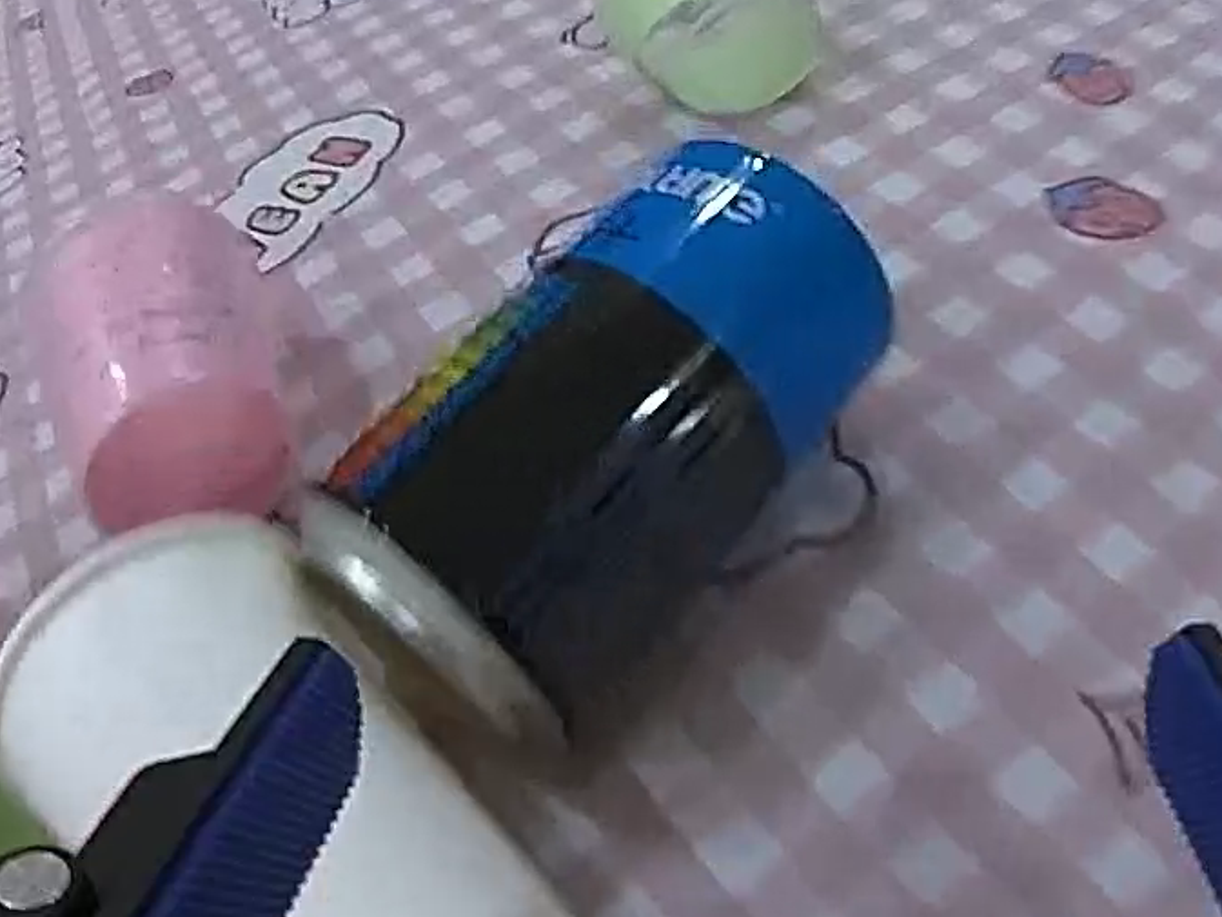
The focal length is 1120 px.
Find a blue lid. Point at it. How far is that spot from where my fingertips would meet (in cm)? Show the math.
Where the fingertips would meet: at (747, 639), depth ≈ 13.1 cm
Blue lid: at (763, 275), depth ≈ 20.1 cm
Ahead = object depth − fingertip depth = 20.1 − 13.1 = 7.0 cm
Right of the fingertips ≈ 0.3 cm
Down from the fingertips ≈ -4.8 cm
Straight-line distance = √(ahead² + right² + down²) = √(7.0² + 0.3² + (-4.8)²) = 8.5 cm
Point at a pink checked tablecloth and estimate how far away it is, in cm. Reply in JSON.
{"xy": [1030, 440], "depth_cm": 24.1}
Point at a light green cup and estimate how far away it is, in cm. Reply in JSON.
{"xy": [721, 4], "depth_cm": 31.4}
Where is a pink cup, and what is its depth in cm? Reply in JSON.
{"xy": [167, 358], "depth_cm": 21.9}
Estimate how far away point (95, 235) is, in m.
0.242
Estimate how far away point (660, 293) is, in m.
0.194
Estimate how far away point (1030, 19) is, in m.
0.368
